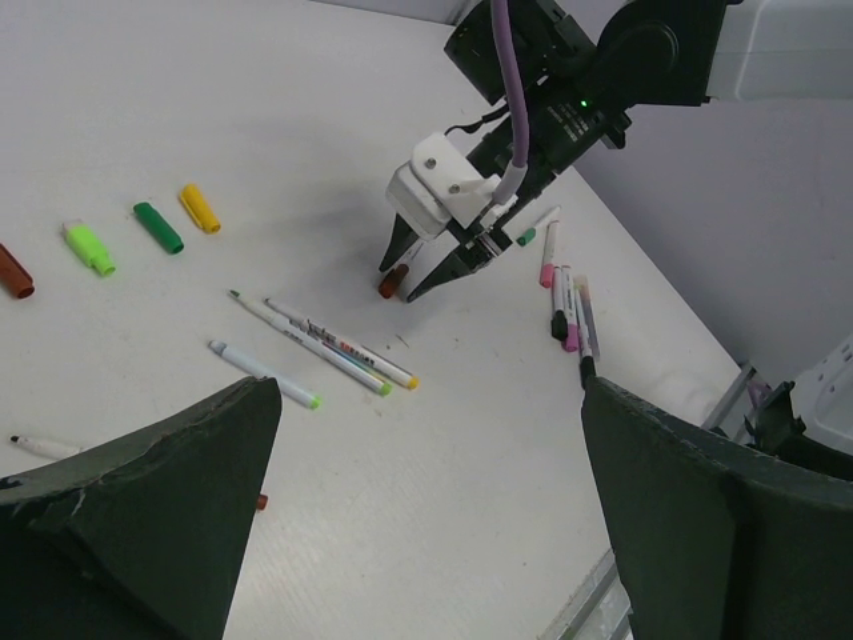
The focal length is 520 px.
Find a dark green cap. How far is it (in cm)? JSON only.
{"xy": [149, 216], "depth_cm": 36.3}
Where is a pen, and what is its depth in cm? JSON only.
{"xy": [276, 320], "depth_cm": 37.3}
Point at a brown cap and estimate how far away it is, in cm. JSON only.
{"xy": [16, 279], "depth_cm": 29.6}
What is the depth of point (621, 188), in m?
0.79
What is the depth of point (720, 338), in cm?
76.4
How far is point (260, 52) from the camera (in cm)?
54.8
